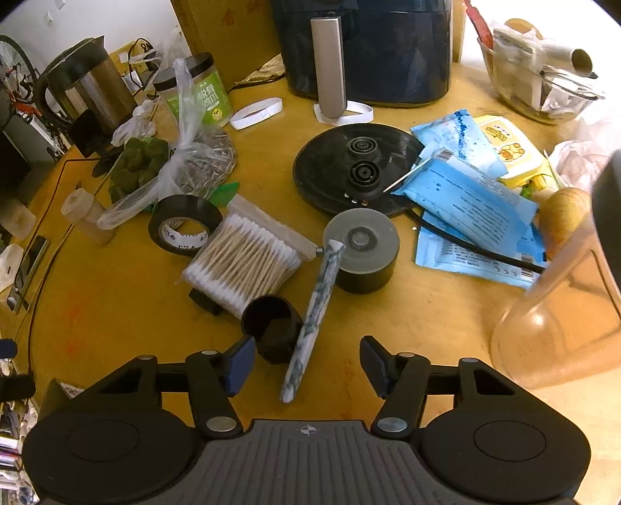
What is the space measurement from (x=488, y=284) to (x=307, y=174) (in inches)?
7.27

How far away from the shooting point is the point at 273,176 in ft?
0.921

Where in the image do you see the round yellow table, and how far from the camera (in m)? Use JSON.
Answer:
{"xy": [427, 318], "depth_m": 0.202}

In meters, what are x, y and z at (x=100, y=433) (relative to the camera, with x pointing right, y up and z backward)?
(-0.048, -0.035, -0.042)

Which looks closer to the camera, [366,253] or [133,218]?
[366,253]

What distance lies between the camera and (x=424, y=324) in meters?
0.201

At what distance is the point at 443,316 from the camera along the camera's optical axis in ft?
0.658

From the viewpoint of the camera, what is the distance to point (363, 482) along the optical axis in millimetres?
41

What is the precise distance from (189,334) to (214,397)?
0.551 feet

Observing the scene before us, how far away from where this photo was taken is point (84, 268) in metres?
0.260

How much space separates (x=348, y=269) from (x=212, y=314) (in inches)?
4.58

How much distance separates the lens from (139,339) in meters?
0.216

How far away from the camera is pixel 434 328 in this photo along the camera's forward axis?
7.78 inches

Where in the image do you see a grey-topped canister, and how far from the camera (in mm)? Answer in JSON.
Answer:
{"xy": [363, 248], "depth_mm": 192}

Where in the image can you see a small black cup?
[271, 326]

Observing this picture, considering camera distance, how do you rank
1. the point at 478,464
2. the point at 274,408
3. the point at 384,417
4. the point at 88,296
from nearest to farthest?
the point at 478,464
the point at 384,417
the point at 274,408
the point at 88,296

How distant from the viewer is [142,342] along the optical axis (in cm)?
21.5

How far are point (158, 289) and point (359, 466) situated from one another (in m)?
0.247

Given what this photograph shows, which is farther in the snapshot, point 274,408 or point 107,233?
point 107,233

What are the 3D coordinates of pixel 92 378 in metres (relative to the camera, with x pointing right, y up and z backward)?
(-0.221, -0.103, -0.201)

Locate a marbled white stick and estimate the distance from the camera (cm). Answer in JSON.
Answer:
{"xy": [312, 322], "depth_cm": 17.8}
